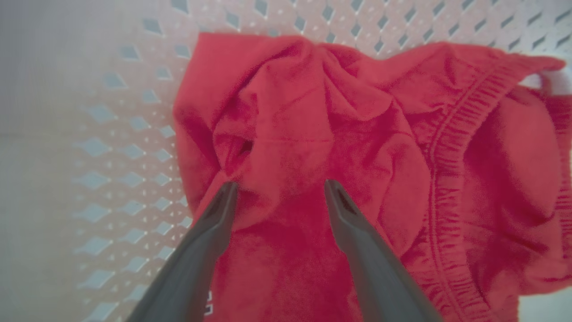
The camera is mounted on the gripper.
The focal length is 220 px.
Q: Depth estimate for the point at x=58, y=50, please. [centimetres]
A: Its depth is about 8.0 cm.
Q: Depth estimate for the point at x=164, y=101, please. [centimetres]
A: Its depth is about 11.9 cm.
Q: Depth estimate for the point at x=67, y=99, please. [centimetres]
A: Its depth is about 8.9 cm.
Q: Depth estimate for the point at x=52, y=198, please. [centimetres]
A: Its depth is about 8.6 cm.
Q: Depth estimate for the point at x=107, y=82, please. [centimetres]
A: Its depth is about 10.0 cm.
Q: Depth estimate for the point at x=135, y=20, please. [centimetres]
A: Its depth is about 9.0 cm.
